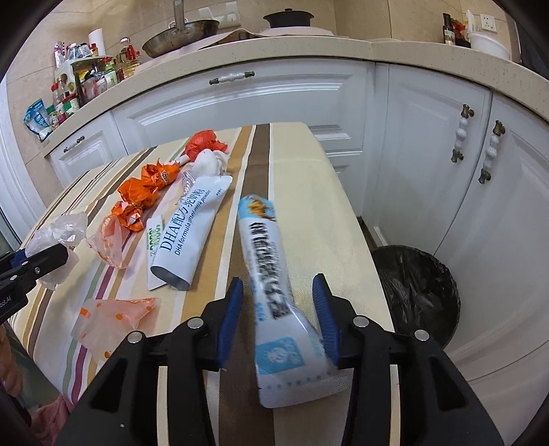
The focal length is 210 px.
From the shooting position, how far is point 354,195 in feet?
2.527

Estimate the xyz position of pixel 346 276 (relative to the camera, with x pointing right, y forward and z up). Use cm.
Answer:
(4.8, 13.7, -3.2)

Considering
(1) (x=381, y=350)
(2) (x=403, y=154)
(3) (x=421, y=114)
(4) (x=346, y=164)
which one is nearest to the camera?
(1) (x=381, y=350)

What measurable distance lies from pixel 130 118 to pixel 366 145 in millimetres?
760

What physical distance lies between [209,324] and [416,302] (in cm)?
47.5

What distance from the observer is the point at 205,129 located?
52.9 cm

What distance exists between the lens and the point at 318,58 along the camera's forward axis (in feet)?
1.369

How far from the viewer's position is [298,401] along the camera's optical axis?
7.3 cm

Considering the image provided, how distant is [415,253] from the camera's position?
404 mm

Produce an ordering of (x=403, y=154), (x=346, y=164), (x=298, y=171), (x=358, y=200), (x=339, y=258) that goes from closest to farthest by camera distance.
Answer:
(x=339, y=258)
(x=298, y=171)
(x=403, y=154)
(x=346, y=164)
(x=358, y=200)

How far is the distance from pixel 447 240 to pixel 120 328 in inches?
21.62

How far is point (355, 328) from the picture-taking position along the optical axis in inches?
2.78

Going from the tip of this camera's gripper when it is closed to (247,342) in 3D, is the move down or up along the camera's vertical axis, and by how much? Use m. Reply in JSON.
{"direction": "down", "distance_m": 0.030}

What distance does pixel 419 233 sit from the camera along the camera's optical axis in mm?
466

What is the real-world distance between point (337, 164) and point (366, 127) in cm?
16.6

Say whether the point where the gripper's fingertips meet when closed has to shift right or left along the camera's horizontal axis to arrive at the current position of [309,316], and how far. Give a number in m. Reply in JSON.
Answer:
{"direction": "right", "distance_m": 0.019}

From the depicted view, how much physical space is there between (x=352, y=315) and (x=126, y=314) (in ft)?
0.433

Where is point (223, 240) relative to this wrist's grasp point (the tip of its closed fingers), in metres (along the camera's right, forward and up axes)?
(-0.046, 0.045, 0.028)

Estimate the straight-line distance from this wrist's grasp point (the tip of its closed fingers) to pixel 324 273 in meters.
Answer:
0.034

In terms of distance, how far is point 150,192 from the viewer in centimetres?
21.5

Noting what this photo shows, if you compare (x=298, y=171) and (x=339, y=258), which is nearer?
(x=339, y=258)

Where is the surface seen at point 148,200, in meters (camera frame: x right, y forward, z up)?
(-0.150, 0.212, 0.035)

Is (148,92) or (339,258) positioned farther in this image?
(148,92)

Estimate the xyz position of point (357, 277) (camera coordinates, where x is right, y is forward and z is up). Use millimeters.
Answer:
(56, 136, -32)

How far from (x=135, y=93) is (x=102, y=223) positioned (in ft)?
1.666

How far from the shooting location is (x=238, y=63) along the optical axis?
410mm

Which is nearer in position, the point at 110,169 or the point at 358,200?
the point at 110,169
